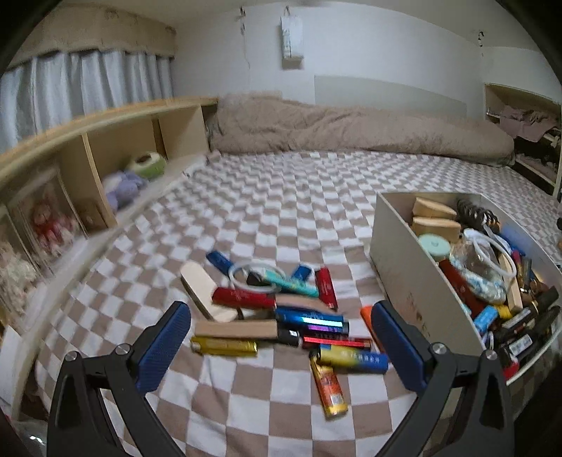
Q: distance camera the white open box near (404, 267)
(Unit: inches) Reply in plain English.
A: Maybe 8.9 in.
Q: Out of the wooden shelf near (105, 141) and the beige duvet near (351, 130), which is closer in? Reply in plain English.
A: The closer one is the wooden shelf.
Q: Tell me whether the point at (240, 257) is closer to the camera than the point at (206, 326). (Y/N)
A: N
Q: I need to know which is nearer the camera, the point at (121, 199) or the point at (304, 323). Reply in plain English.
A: The point at (304, 323).
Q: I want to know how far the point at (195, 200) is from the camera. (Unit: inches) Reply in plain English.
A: 21.9 in.
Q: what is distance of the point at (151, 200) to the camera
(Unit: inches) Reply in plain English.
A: It's roughly 21.8 in from the lens.
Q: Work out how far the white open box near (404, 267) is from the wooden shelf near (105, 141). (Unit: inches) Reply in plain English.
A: roughly 36.9 in
